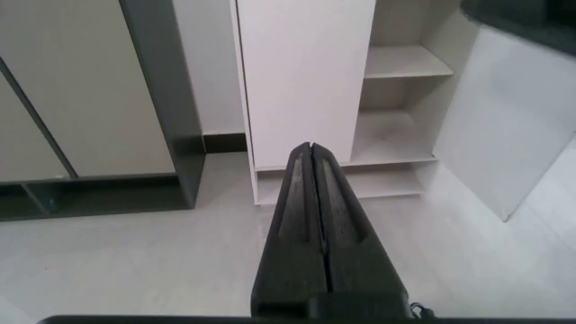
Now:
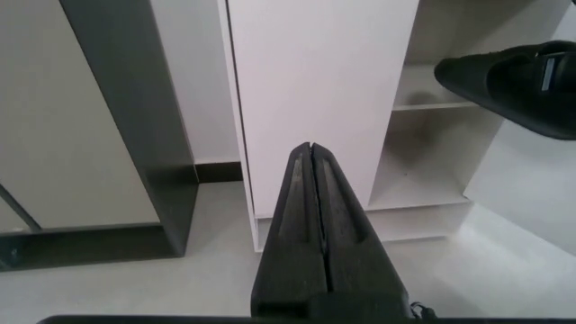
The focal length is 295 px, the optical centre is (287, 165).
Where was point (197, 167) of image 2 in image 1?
[205, 138]
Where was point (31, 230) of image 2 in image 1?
[70, 178]
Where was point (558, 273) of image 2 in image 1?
[512, 222]
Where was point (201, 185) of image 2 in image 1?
[207, 155]
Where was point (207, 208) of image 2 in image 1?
[213, 172]
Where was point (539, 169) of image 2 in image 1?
[484, 124]
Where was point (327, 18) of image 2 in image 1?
out of view
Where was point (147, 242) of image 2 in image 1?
[163, 195]
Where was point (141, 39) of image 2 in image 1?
[164, 20]
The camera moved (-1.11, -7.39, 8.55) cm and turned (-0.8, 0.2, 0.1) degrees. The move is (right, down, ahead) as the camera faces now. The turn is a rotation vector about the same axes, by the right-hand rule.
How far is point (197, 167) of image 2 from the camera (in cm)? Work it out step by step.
Match in image 1: (205, 138)
Lens distortion: small
With the camera's turn undone = (205, 138) rotated by (0.8, -0.2, -0.1) degrees = (204, 134)
Shift in y = 134 - 167 = -33 px
Pixels from centre = 134 - 165 = -31 px
Depth = (focal length · move down - pixels from centre · move ahead) / shift = (295 · (-7.39) - (-31) · 8.55) / (-33) = (-2180.05 - (-265.05)) / (-33) = -1915 / (-33) = 58.0 cm
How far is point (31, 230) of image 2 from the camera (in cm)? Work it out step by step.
Match in image 1: (70, 178)
Lens distortion: small
With the camera's turn undone = (70, 178) rotated by (0.8, -0.2, -0.1) degrees = (69, 174)
Shift in y = 174 - 230 = -56 px
Pixels from centre = 174 - 165 = 9 px
Depth = (focal length · move down - pixels from centre · move ahead) / shift = (295 · (-7.39) - 9 · 8.55) / (-56) = (-2180.05 - 76.95) / (-56) = -2257 / (-56) = 40.3 cm
